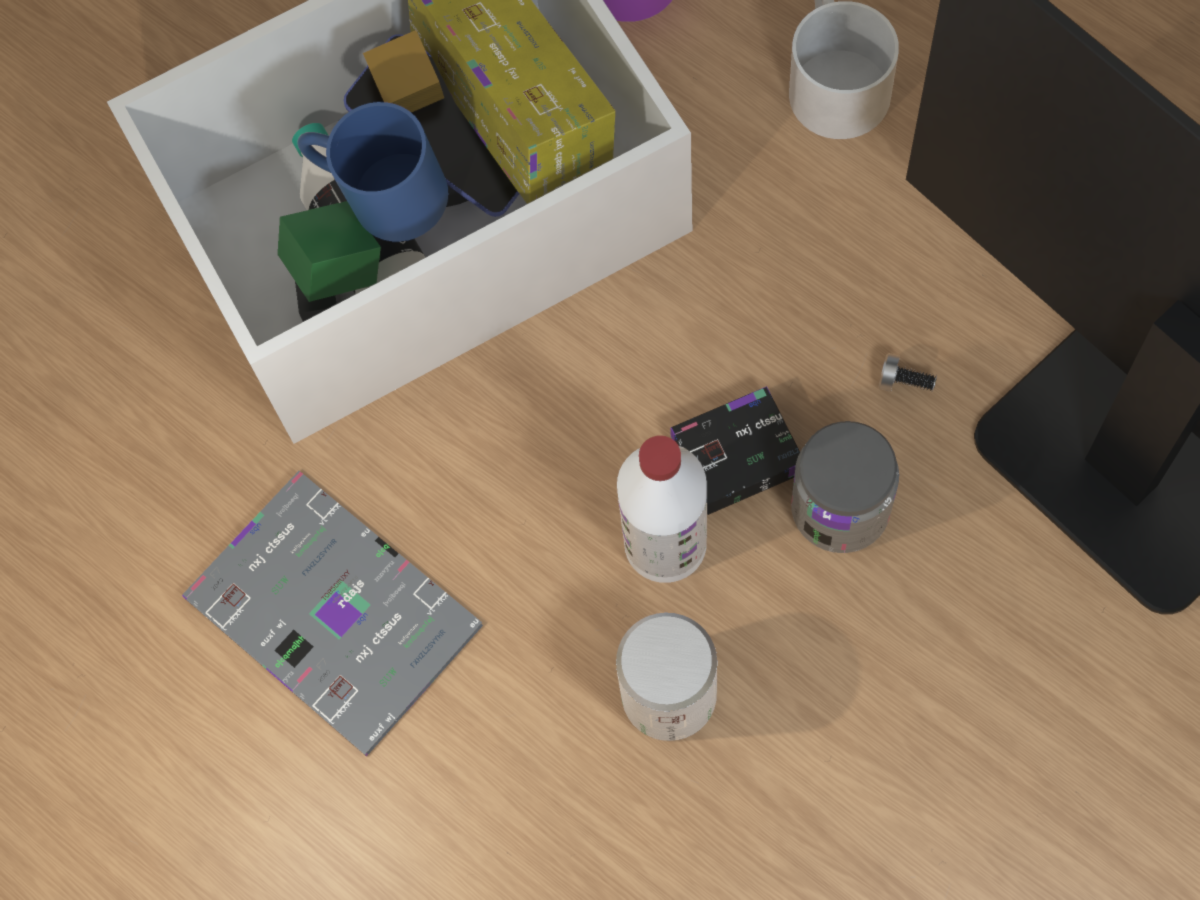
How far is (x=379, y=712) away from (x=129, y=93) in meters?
0.525

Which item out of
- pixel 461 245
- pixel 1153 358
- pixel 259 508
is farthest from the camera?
pixel 259 508

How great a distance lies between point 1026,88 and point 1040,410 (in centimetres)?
37.2

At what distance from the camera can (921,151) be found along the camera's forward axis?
1543mm

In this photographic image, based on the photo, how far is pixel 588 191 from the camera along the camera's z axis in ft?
5.156

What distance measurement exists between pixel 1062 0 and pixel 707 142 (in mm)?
340

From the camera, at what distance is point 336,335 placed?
155.9cm

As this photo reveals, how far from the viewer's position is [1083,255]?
145.6 centimetres

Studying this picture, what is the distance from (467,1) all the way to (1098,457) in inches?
24.25

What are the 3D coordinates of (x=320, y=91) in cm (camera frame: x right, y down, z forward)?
(-23.7, -30.4, 173.4)

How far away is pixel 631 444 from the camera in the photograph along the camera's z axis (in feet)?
5.484

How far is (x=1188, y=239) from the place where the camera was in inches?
52.21

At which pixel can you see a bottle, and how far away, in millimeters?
(663, 510), 1484 millimeters

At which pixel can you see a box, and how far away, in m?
(518, 89), 1.579 m

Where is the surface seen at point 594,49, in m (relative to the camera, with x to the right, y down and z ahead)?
(-0.005, -0.329, 1.683)

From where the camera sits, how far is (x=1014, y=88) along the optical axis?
1.366m

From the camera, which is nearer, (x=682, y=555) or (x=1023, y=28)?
(x=1023, y=28)

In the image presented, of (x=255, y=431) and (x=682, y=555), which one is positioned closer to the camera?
(x=682, y=555)

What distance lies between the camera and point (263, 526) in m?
1.653
